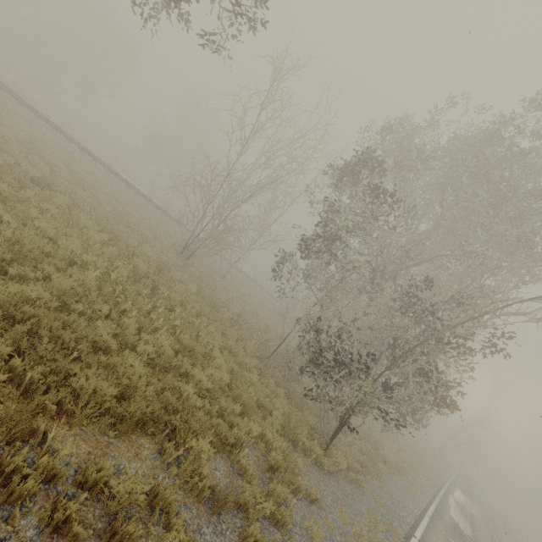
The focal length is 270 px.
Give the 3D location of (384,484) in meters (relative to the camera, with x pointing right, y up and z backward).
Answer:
(5.03, -9.44, -11.96)

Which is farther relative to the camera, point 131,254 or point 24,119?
point 24,119

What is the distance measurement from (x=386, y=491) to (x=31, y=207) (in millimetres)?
16566

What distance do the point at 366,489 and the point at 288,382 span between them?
508 centimetres

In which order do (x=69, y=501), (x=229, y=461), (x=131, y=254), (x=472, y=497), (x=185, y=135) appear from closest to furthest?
1. (x=69, y=501)
2. (x=229, y=461)
3. (x=131, y=254)
4. (x=472, y=497)
5. (x=185, y=135)

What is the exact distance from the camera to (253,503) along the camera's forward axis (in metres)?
5.04

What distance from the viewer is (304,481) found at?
6566 millimetres

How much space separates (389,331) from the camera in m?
10.0

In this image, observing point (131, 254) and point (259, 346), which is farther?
point (259, 346)

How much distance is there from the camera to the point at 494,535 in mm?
19938

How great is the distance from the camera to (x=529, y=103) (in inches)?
382

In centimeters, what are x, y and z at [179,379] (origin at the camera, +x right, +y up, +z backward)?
(-243, -288, -716)

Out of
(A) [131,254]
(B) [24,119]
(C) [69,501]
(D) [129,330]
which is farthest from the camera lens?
(B) [24,119]

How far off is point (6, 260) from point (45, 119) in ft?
63.4

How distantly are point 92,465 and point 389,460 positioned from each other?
16.3 metres

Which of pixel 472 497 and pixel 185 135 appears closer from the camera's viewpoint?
pixel 472 497

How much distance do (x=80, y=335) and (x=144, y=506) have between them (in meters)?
3.18

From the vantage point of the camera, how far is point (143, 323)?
721cm

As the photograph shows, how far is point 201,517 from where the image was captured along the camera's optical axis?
4246 mm

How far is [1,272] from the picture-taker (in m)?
5.50

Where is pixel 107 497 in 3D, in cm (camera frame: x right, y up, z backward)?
(-211, -292, -349)

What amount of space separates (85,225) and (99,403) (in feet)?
28.3

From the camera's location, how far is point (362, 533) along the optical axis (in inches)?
277
